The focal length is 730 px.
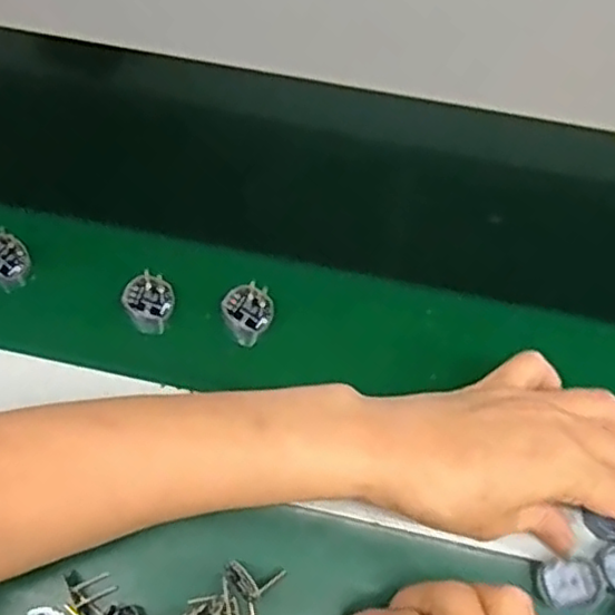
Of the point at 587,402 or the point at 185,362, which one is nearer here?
the point at 587,402

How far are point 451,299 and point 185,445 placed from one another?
21.3 centimetres

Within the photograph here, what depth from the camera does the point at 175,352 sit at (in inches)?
17.03

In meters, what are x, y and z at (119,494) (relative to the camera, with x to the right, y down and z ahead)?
(-0.079, 0.078, 0.292)

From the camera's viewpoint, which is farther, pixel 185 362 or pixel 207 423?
pixel 185 362

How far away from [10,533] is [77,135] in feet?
1.75

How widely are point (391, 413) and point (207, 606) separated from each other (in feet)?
0.43

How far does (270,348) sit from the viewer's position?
16.83 inches

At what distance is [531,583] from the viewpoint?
0.37 m

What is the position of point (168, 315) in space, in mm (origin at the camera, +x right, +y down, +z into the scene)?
(-82, 6, 420)

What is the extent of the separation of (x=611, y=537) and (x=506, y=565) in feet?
0.17

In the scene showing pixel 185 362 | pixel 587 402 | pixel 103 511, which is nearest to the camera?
pixel 103 511

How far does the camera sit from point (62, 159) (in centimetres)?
73.3

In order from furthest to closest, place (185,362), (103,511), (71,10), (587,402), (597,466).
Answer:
(185,362) > (587,402) > (597,466) > (103,511) > (71,10)

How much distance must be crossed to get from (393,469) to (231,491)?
70 millimetres

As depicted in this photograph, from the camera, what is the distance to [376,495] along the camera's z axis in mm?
321

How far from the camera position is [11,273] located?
41.6 cm

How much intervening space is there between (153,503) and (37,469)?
5.2 cm

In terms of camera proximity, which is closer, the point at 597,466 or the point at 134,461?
the point at 134,461

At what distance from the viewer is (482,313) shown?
1.505ft

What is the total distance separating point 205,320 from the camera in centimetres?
43.3

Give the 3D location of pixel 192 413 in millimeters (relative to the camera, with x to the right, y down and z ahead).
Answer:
(-52, 48, 318)

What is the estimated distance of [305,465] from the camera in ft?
1.02
